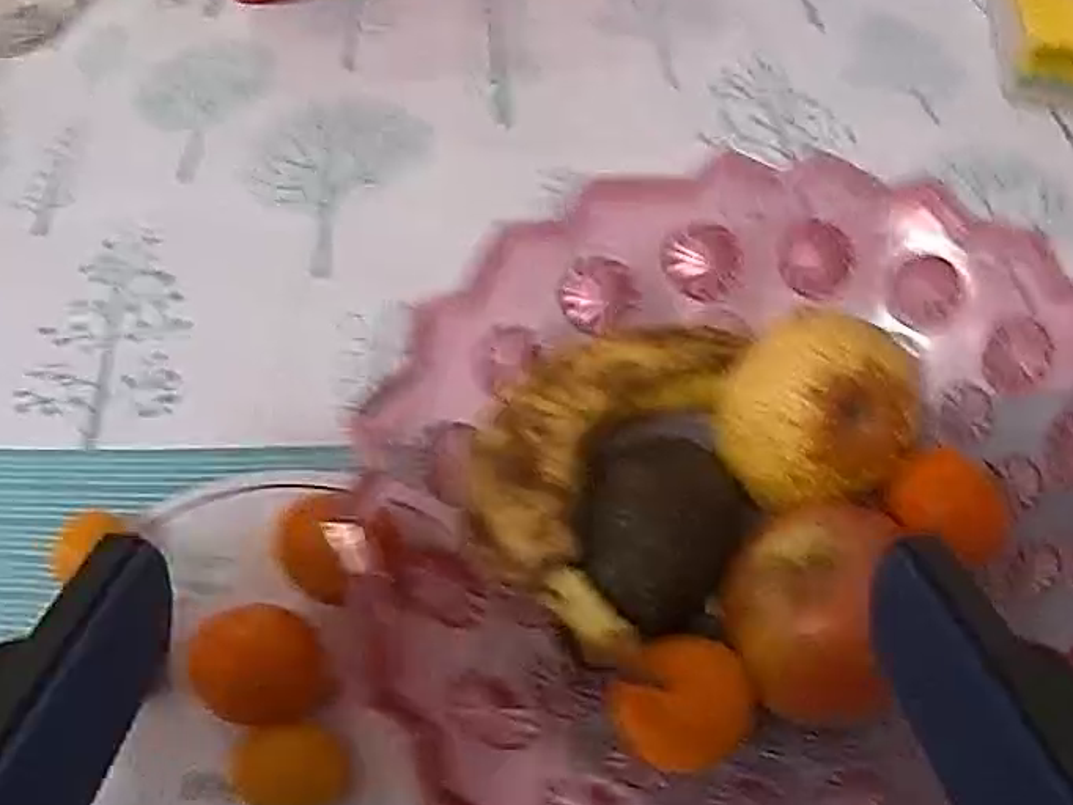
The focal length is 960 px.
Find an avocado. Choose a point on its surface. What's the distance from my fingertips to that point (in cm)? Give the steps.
Where the fingertips would meet: at (527, 539), depth: about 12.9 cm
Avocado: at (669, 516), depth: about 28.3 cm
Forward = object depth - fingertip depth = 28.3 - 12.9 = 15.4 cm
Right of the fingertips: about 4.4 cm
Down from the fingertips: about 3.7 cm
Straight-line distance = sqrt(forward^2 + right^2 + down^2) = sqrt(15.4^2 + 4.4^2 + 3.7^2) = 16.4 cm
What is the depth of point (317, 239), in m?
0.449
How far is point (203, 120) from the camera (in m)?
0.519
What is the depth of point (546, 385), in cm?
31.0
